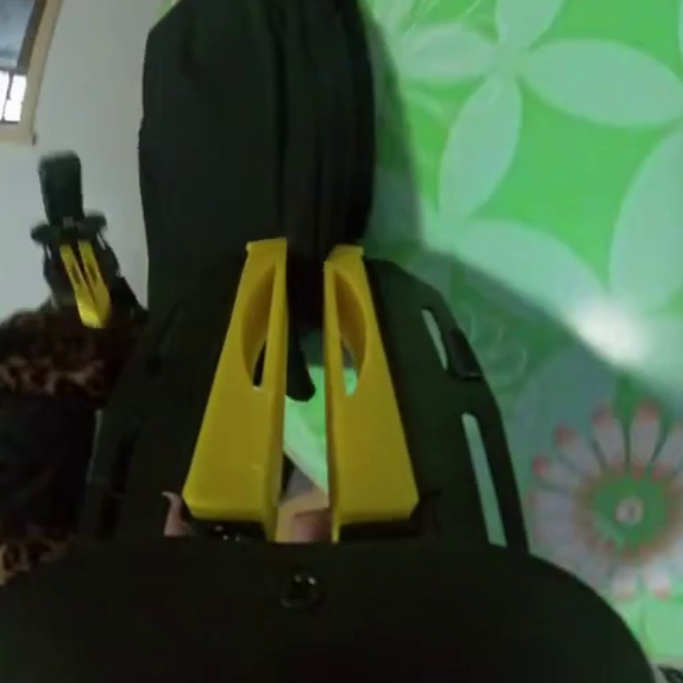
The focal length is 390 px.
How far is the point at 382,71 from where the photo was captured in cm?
17.8

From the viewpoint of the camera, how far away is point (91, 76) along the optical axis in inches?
54.66

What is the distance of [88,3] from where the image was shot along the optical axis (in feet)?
3.908

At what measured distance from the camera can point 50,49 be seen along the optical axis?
1203mm

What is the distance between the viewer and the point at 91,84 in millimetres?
1408

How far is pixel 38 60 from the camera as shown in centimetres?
119.1

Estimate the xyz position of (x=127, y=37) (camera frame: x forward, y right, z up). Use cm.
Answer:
(139.5, -105.9, 150.1)

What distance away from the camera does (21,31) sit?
1070 millimetres

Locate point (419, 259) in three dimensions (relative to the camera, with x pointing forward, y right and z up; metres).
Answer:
(0.180, 0.037, 0.038)

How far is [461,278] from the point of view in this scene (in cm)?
16.5

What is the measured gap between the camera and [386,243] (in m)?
0.194

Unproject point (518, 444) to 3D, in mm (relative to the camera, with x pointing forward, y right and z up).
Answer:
(152, 73, -43)
